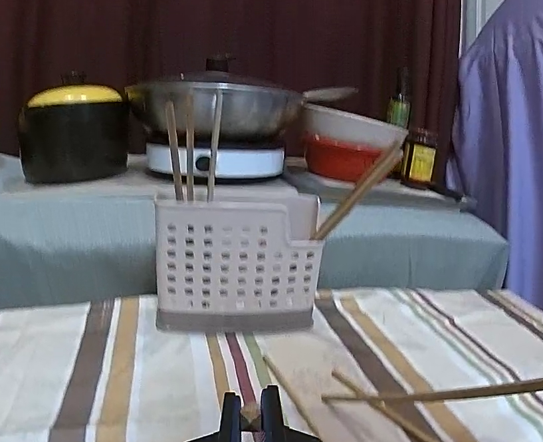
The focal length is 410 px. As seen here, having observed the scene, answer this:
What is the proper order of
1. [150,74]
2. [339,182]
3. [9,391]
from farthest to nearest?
[150,74]
[339,182]
[9,391]

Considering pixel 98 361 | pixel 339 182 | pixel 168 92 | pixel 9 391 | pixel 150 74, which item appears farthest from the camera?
pixel 150 74

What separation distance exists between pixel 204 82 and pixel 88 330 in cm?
39.8

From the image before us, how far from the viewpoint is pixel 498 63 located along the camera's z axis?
2.938ft

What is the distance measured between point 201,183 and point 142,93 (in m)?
0.185

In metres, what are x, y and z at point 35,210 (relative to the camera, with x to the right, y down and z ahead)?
(-0.361, -0.032, 0.556)

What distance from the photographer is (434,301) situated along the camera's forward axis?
58.6cm

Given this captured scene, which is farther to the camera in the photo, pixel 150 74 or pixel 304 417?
pixel 150 74

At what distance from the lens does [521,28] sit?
812 millimetres

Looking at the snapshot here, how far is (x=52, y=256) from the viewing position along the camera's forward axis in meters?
0.527

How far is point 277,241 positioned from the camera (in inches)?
17.22

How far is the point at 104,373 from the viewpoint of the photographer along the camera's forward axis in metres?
0.346

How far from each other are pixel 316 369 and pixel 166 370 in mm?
152

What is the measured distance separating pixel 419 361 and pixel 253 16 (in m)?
0.963

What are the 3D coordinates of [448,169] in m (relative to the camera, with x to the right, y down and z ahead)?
(0.508, -0.166, 1.096)

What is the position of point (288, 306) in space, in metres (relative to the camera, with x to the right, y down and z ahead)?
(0.020, 0.098, 0.463)

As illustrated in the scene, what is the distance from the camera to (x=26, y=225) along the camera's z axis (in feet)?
1.747

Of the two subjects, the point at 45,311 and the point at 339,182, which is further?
the point at 339,182

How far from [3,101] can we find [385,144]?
953 millimetres

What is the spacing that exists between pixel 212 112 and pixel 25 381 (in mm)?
463

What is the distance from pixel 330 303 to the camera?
1.810 feet

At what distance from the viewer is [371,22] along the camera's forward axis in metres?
1.107

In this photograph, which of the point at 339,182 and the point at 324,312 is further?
the point at 339,182
